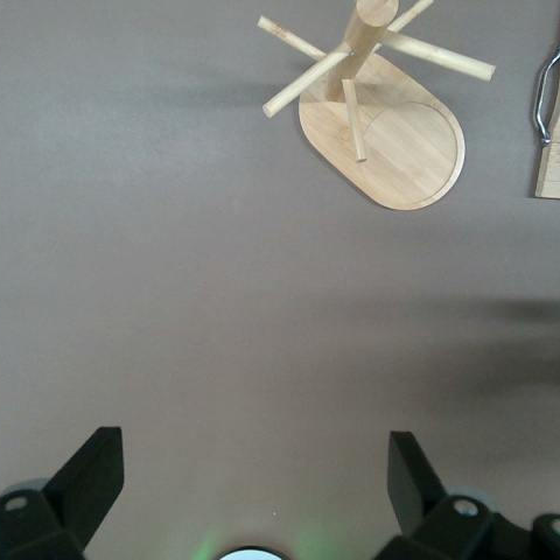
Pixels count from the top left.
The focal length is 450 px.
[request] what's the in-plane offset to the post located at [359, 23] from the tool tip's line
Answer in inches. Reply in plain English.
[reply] Approximately 2.2 inches right and 8.2 inches up.
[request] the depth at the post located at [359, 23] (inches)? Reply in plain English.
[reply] 10.6 inches from the camera.
